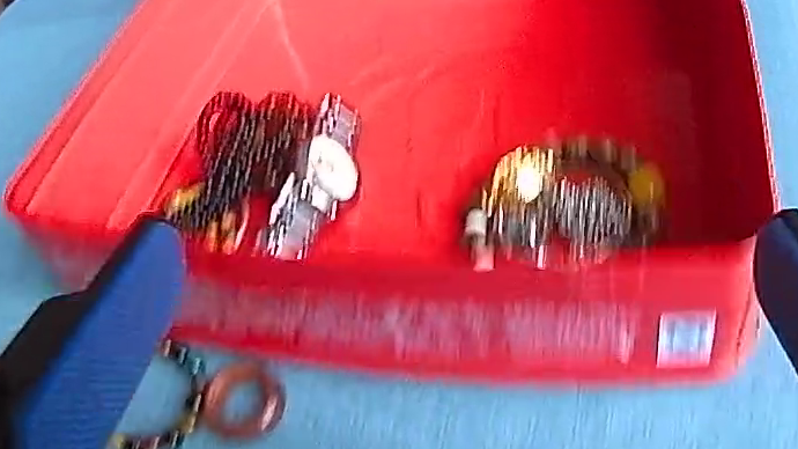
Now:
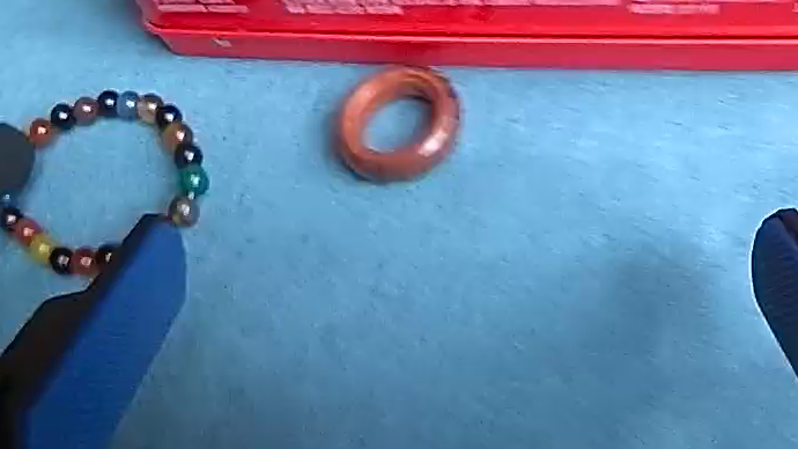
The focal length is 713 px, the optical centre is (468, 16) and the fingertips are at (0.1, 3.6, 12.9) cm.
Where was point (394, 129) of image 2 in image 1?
[242, 405]
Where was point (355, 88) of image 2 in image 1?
[216, 373]
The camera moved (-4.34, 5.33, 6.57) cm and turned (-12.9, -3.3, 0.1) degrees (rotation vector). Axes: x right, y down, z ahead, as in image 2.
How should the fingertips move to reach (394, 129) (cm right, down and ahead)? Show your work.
In image 1: (242, 405)
Lens distortion: too large to triangulate
Depth by eye ≈ 16.3 cm
Right of the camera = (x − centre x) × depth ÷ focal length = (394 − 468) × 16.3 ÷ 713 = -1.7 cm
Down from the camera = (y − centre y) × depth ÷ focal length = (129 − 16) × 16.3 ÷ 713 = 2.6 cm
From the fingertips = (right, down, depth) − fingertips = (-1.7, 2.6, 16.3) − (0.1, 3.6, 12.9) = (-1.8, -1.0, 3.4) cm
Between the fingers? no
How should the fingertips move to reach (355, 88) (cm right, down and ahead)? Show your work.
In image 1: (216, 373)
Lens distortion: too large to triangulate
Depth by eye ≈ 16.4 cm
Right of the camera = (x − centre x) × depth ÷ focal length = (355 − 468) × 16.4 ÷ 713 = -2.6 cm
Down from the camera = (y − centre y) × depth ÷ focal length = (88 − 16) × 16.4 ÷ 713 = 1.7 cm
From the fingertips = (right, down, depth) − fingertips = (-2.6, 1.7, 16.4) − (0.1, 3.6, 12.9) = (-2.7, -1.9, 3.5) cm
Between the fingers? no
